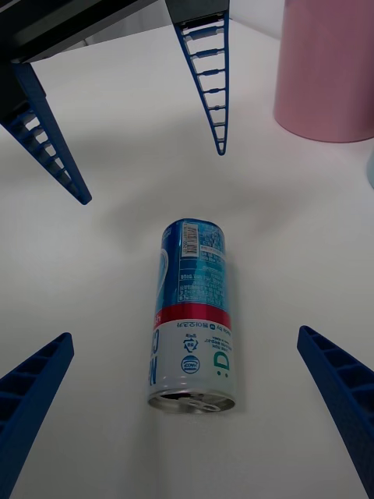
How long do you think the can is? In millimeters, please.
134 millimeters
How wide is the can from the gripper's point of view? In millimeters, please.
48 millimeters
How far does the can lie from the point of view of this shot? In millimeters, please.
174 millimeters
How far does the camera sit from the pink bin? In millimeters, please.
318 millimeters
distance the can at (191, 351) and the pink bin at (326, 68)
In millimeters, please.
323 millimeters
